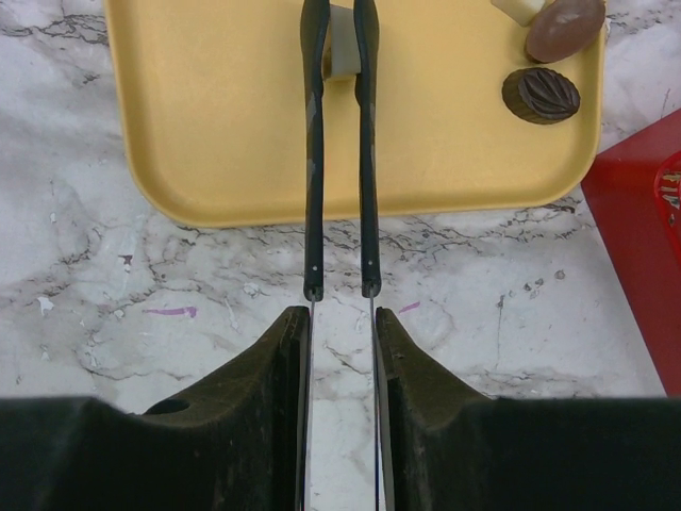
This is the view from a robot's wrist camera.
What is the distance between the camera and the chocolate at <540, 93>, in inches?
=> 8.3 inches from the camera.
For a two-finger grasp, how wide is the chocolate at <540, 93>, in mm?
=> 35 millimetres or so.
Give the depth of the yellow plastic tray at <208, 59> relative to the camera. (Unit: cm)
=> The camera is 20.9 centimetres from the yellow plastic tray at <208, 59>.
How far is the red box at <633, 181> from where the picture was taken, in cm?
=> 20.1 centimetres from the camera.
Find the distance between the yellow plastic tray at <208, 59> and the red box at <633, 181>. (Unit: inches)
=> Estimated: 7.8 inches.
